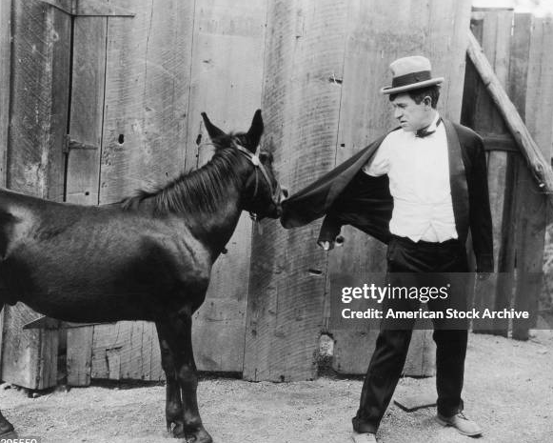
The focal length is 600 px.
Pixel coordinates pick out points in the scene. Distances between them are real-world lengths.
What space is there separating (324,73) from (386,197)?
1.07 m

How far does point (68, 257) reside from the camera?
10.3 ft

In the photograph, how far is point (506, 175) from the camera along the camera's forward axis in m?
5.09

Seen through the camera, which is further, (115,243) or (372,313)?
(372,313)

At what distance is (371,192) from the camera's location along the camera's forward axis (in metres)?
3.67

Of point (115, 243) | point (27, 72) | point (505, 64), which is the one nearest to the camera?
point (115, 243)

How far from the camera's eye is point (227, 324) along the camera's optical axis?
4304 millimetres

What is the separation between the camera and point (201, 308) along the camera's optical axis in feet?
14.0

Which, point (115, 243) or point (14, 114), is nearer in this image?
point (115, 243)

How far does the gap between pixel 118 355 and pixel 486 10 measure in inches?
159

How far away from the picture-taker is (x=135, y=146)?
4.07 m

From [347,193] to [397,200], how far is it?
1.10 ft

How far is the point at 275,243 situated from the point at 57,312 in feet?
5.24

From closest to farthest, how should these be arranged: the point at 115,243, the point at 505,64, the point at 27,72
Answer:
the point at 115,243
the point at 27,72
the point at 505,64

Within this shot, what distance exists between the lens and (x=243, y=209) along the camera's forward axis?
3534mm

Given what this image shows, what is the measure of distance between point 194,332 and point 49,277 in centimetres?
140

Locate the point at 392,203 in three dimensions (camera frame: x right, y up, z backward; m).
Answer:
(0.70, 0.11, -3.63)

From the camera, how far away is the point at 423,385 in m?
4.44

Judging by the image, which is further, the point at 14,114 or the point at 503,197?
the point at 503,197

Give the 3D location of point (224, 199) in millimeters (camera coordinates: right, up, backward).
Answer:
(-293, 122, -3372)

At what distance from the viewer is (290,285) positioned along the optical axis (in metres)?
4.30

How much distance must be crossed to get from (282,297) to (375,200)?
109cm

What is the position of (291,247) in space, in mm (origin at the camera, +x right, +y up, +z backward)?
(108, -183, -4281)
